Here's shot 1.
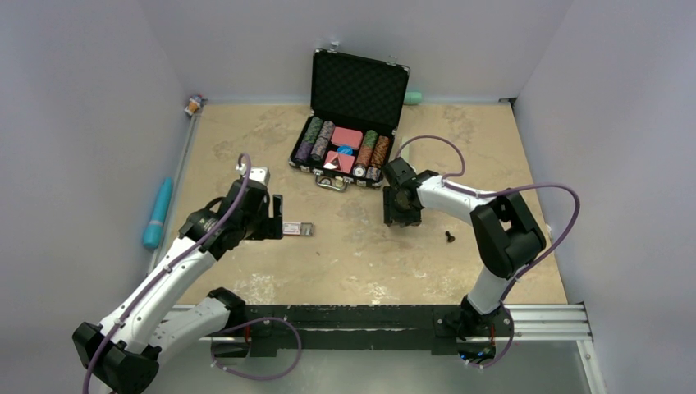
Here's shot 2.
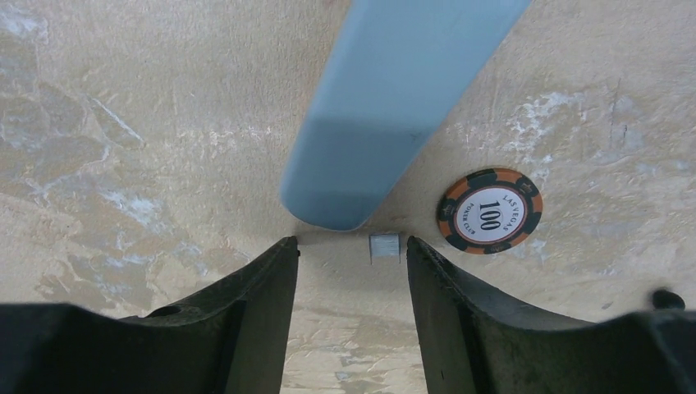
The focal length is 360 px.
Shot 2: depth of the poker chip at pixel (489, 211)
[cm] ~13.9 cm
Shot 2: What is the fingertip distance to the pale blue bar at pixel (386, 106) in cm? ~8.7 cm
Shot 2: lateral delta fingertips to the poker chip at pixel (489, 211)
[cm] Right 5.5 cm
